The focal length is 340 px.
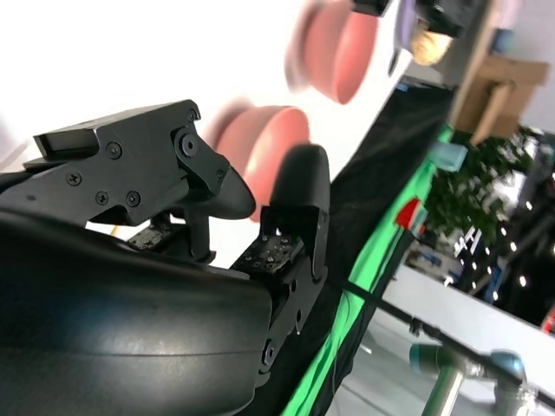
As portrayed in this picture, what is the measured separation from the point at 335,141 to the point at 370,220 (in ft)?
1.110

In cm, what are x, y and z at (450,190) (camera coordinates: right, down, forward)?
(168.5, -20.0, 336.0)

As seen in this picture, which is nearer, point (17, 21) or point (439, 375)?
point (17, 21)

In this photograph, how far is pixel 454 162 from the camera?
992 mm

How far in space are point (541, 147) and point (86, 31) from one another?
5137 millimetres

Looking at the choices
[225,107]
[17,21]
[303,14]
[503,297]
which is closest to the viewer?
[17,21]

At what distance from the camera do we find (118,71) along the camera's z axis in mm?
219

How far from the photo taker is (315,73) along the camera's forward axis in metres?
0.378

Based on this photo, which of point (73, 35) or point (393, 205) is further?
point (393, 205)

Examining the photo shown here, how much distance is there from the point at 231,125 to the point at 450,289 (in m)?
1.882

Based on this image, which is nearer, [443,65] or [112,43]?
[112,43]

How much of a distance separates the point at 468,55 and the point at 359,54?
157.7cm

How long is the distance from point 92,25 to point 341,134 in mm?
507

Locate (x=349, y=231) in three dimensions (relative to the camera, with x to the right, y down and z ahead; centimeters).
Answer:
(18.5, 5.6, 90.3)

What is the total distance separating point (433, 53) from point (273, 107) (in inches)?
18.24

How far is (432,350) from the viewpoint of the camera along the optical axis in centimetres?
132.4

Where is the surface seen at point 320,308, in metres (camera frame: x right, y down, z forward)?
(0.107, 0.257, 0.900)

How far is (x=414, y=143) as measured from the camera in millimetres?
990

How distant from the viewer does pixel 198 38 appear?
0.265 meters

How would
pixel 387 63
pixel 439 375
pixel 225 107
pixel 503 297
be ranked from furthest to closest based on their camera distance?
pixel 503 297 → pixel 439 375 → pixel 387 63 → pixel 225 107

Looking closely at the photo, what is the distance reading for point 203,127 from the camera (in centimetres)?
30.9

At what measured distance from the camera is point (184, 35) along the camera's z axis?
25.2 cm

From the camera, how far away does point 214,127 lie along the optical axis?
32.3cm
